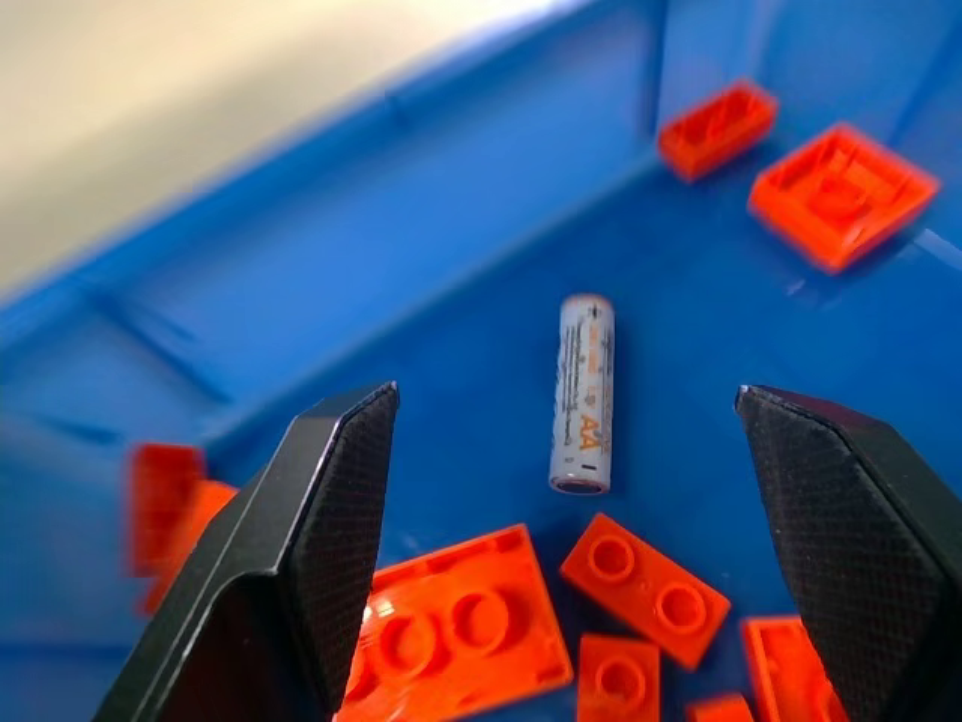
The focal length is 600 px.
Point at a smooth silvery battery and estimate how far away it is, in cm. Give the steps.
Location: (585, 393)
Opposite edges: (579, 492), (587, 294)
Apparent size = √((587 − 579)² + (492 − 294)²) = 198 px
Actual size ≈ 5.2 cm
Depth = focal length × actual size / apparent size = 600 × 5.2 / 198 = 15.8 cm
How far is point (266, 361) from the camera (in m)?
0.152
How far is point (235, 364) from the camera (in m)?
0.149
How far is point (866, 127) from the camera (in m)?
0.162
